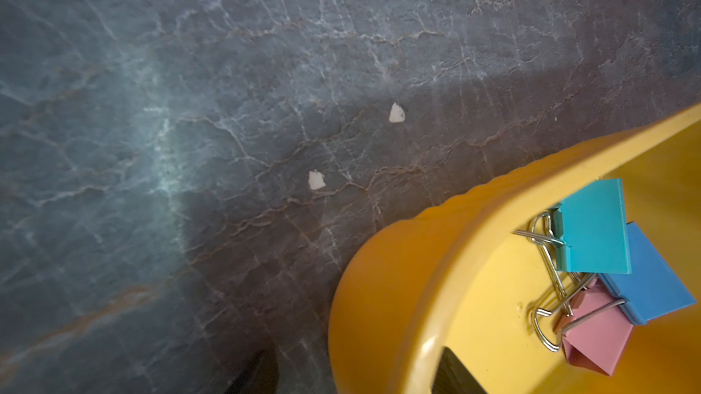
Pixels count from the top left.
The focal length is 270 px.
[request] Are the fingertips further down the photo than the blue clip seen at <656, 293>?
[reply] Yes.
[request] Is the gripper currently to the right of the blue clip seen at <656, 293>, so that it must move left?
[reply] No
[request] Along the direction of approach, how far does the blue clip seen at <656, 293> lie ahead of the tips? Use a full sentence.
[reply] The approach depth from the fingertips to the blue clip seen at <656, 293> is about 6.5 cm.
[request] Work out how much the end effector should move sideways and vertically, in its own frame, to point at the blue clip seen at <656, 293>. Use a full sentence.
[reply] In the gripper's frame, pointing the fingers straight at the blue clip seen at <656, 293> calls for a shift of 18.9 cm to the right and 3.2 cm down.
